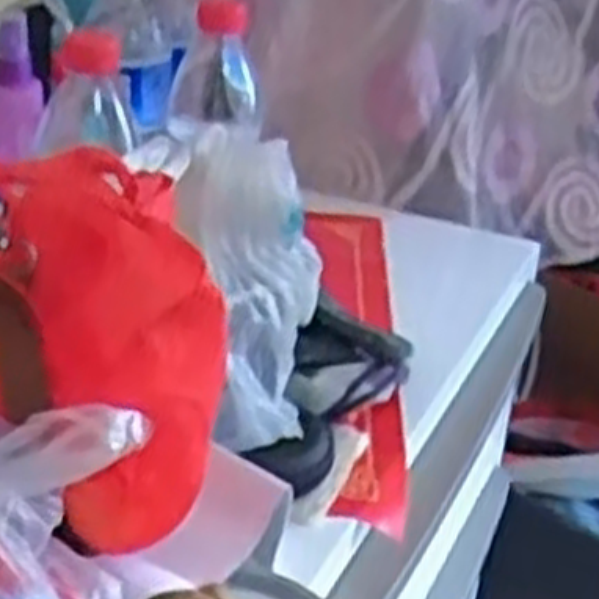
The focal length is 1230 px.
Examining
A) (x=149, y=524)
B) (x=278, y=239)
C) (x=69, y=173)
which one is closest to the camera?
(x=69, y=173)

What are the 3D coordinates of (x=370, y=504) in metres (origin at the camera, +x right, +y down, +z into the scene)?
(0.039, 0.112, 0.671)

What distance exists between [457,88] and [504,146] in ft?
0.443

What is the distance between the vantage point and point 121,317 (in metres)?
0.483

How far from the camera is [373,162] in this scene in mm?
1041

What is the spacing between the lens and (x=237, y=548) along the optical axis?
1.943ft

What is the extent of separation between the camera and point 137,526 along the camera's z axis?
507 mm

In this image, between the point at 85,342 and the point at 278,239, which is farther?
the point at 278,239

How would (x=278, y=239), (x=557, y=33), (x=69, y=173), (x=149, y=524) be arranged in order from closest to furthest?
(x=69, y=173) < (x=149, y=524) < (x=278, y=239) < (x=557, y=33)

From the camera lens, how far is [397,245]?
41.05 inches

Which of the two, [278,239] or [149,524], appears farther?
[278,239]

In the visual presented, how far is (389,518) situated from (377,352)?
0.315ft

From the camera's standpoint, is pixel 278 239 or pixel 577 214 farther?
pixel 577 214

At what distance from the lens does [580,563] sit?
1199 millimetres

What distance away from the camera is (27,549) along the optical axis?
0.437m

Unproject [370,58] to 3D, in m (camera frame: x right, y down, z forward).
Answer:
(0.055, -0.188, 0.964)

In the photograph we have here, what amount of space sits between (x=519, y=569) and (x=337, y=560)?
1.938 feet

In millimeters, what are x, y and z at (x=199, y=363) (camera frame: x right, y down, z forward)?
(-38, 24, 470)

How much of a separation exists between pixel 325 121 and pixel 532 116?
0.986ft

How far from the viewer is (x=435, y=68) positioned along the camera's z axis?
0.989m

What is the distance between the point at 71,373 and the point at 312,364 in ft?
0.744

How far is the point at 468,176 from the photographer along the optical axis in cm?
105.4

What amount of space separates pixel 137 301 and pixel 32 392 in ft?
0.188
